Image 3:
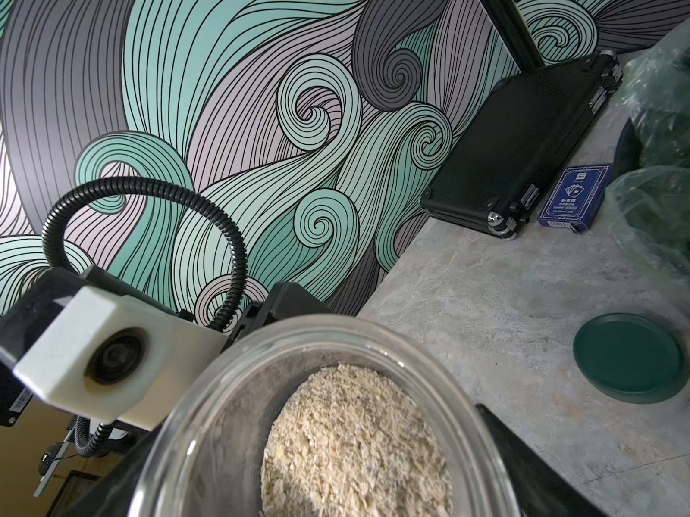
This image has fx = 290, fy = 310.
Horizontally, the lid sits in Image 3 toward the right.
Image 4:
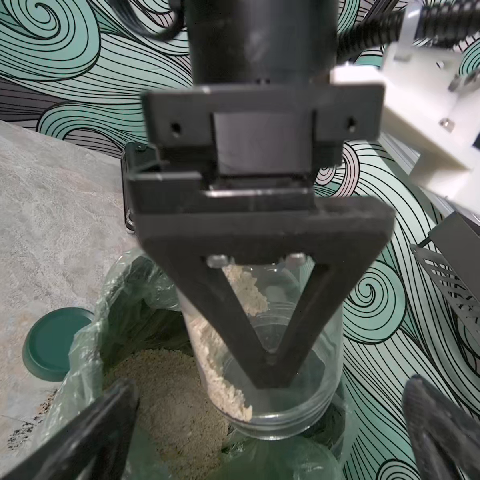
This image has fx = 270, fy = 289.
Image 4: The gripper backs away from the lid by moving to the right.
